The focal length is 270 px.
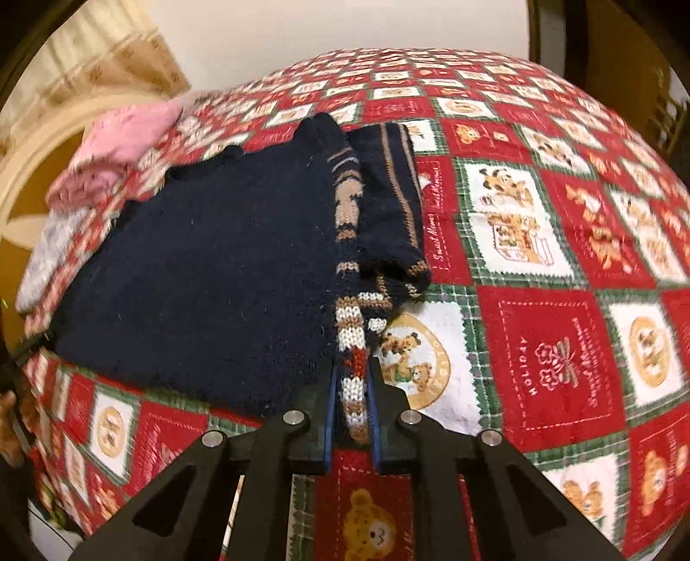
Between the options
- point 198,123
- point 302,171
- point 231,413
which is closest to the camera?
point 231,413

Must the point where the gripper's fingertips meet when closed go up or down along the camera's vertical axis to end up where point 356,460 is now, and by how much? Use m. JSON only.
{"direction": "down", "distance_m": 0.045}

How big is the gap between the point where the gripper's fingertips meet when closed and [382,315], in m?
0.032

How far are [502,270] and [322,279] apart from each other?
116 millimetres

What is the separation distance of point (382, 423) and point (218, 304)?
14.0 cm

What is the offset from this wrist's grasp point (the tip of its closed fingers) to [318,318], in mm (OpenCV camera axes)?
(-17, -25, 12)

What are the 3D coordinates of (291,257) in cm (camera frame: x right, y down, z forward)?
(-3.6, -2.5, 16.7)

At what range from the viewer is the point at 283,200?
0.200 meters

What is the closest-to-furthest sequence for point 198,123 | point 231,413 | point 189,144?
point 231,413 → point 189,144 → point 198,123

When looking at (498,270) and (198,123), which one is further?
(198,123)

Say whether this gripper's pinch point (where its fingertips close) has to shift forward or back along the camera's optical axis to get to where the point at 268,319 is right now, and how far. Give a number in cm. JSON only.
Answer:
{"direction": "forward", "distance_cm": 2.2}

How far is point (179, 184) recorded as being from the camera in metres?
0.288

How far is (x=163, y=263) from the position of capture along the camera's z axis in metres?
0.207

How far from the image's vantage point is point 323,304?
14.4cm

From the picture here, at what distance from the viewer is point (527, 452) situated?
92 millimetres

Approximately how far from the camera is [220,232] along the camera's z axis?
20.4 cm

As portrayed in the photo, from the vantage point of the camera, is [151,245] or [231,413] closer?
[231,413]

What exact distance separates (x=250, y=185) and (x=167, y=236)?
0.104 metres

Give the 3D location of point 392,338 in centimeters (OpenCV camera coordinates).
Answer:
(2.4, 2.2, 13.8)

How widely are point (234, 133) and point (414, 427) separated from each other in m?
0.533

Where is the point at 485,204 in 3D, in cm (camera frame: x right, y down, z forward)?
(11.2, -7.5, 18.5)

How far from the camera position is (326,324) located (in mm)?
138

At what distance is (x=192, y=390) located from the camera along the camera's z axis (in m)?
0.147

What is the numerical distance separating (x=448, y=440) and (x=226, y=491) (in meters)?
0.068

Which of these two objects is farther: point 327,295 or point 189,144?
point 189,144

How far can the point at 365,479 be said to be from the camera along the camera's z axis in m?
0.108

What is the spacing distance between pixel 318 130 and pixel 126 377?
29.2 cm
